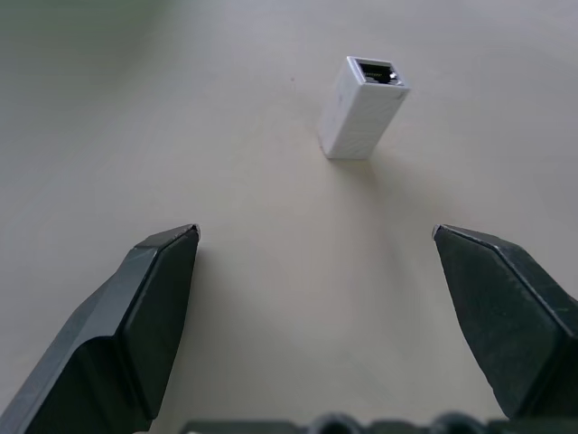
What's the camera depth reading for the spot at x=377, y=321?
10.1 cm.
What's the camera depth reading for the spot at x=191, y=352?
8.6 cm.
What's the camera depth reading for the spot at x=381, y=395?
8.9 cm.
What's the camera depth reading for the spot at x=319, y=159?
13.5 cm.
